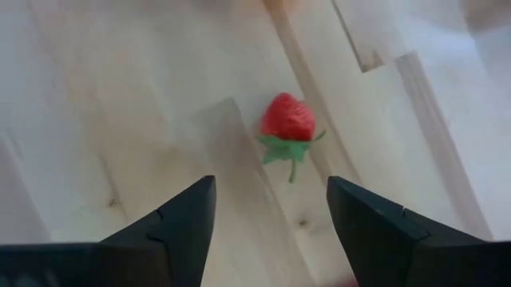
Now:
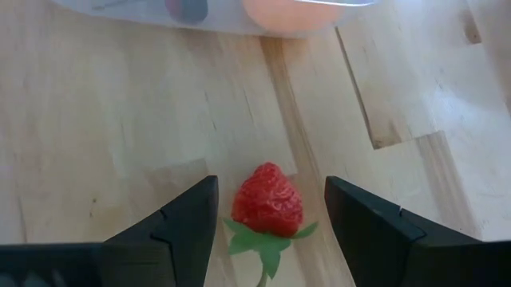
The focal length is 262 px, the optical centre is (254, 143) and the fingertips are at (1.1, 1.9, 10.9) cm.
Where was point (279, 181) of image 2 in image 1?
[293, 102]
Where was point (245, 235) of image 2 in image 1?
[275, 144]
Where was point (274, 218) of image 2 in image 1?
[294, 127]
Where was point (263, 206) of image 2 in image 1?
[286, 120]
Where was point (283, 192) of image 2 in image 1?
[298, 110]
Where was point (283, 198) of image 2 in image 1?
[299, 113]
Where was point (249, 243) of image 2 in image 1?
[279, 149]
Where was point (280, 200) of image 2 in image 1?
[297, 115]
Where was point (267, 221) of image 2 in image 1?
[290, 130]
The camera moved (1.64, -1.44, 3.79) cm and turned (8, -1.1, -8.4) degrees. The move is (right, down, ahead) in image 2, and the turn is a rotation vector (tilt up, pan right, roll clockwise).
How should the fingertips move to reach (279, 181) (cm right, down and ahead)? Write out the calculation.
In image 1: (293, 102)
Lens distortion: small
With the camera's turn undone = (293, 102) rotated by (-8, 1.1, 8.4) degrees = (301, 145)
Shift in y = 145 − 181 = -36 px
Pixels from centre = 145 − 143 = 2 px
Depth = (focal length × move down − pixels from centre × move ahead) ÷ shift = (262 × (-1.44) − 2 × 3.79) ÷ (-36) = (-377.28 − 7.58) ÷ (-36) = -384.86 ÷ (-36) = 10.7 cm
Right of the camera = (x − centre x) × depth ÷ focal length = (279 − 254) × 10.7 ÷ 262 = 1.0 cm
Down from the camera = (y − centre y) × depth ÷ focal length = (181 − 143) × 10.7 ÷ 262 = 1.6 cm
Offset = (right, down, depth) − fingertips = (1.0, 1.6, 10.7) − (1.1, 1.9, 10.9) = (-0.1, -0.3, -0.2) cm
Between the fingers? yes
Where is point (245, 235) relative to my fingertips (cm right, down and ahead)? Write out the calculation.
In image 1: (275, 144)
Lens distortion: small
With the camera's turn undone = (275, 144) rotated by (-8, 1.1, 8.4) degrees = (277, 184)
Shift in y = 184 − 235 = -51 px
Pixels from centre = 184 − 143 = 41 px
Depth = (focal length × move down − pixels from centre × move ahead) ÷ shift = (262 × (-1.44) − 41 × 3.79) ÷ (-51) = (-377.28 − 155.39) ÷ (-51) = -532.67 ÷ (-51) = 10.4 cm
Right of the camera = (x − centre x) × depth ÷ focal length = (245 − 254) × 10.4 ÷ 262 = -0.4 cm
Down from the camera = (y − centre y) × depth ÷ focal length = (235 − 143) × 10.4 ÷ 262 = 3.7 cm
Offset = (right, down, depth) − fingertips = (-0.4, 3.7, 10.4) − (1.1, 1.9, 10.9) = (-1.5, 1.8, -0.5) cm
Between the fingers? maybe
